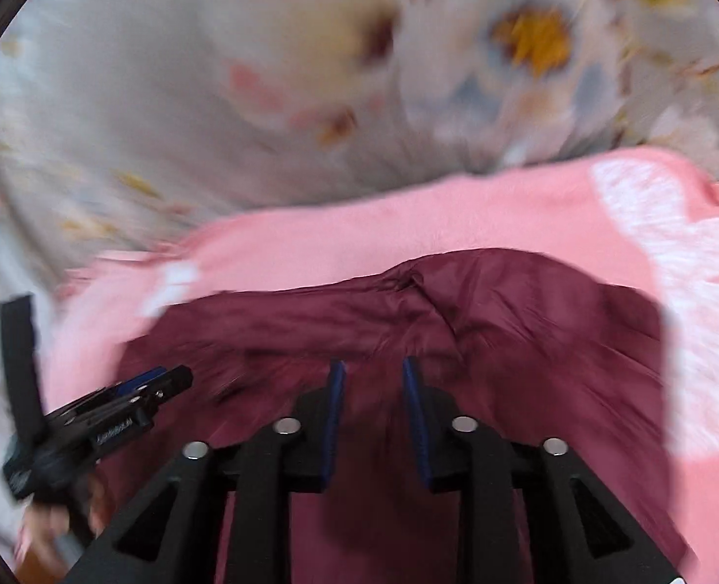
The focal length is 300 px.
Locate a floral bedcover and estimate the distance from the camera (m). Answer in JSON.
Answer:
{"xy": [173, 110], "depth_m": 0.217}

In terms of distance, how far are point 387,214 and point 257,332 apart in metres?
0.154

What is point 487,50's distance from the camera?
155 millimetres

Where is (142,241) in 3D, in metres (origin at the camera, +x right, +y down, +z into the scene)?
(-0.380, -0.087, 0.427)

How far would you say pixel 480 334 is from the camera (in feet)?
0.543

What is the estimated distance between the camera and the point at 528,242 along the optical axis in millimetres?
205

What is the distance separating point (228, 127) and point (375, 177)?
0.158 meters

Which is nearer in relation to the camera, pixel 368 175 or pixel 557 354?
pixel 557 354

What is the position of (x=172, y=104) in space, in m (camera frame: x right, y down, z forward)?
(-0.183, -0.180, 0.210)

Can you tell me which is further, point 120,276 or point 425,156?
point 120,276

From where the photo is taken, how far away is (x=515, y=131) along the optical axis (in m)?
0.218

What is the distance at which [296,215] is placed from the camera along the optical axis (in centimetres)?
34.2

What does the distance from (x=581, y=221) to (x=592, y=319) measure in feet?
0.334

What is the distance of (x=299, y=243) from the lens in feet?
1.014

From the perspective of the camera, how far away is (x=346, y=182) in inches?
12.06

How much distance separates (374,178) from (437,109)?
104 mm

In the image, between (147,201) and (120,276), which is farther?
(120,276)

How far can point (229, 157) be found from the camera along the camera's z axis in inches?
10.91
